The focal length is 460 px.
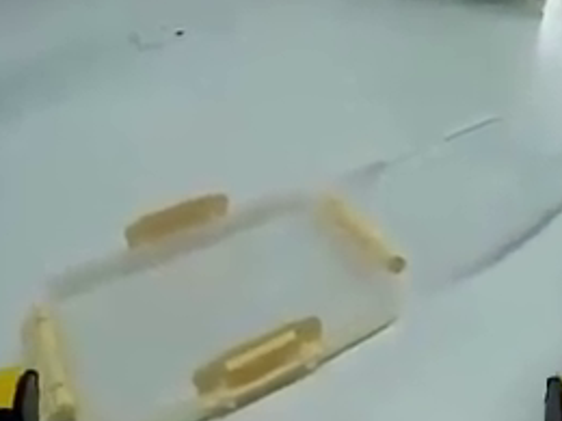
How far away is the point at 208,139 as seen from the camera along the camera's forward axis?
35.0 cm

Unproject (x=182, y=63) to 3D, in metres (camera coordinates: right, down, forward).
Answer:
(-0.106, -0.155, 0.464)

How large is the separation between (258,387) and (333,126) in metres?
0.23

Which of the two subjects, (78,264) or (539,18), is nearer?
(78,264)

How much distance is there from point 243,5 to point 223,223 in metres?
0.46

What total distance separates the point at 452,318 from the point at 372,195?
104 mm

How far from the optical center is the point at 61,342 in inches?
8.41

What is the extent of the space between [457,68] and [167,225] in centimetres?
36.2

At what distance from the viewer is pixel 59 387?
191 millimetres

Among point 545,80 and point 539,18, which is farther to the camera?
point 539,18

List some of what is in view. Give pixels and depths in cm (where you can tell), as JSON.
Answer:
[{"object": "clear plastic food container", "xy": [202, 320]}, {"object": "white table", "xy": [262, 87], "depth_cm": 41.5}]

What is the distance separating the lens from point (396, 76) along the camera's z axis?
0.43m

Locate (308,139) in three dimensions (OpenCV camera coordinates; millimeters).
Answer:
(21, -54, 348)

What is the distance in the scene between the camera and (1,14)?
72.3 centimetres

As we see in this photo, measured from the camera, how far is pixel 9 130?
37.5 centimetres

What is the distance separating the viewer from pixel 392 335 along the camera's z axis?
21.8 cm

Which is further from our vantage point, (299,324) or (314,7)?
(314,7)

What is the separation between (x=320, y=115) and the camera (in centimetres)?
37.6
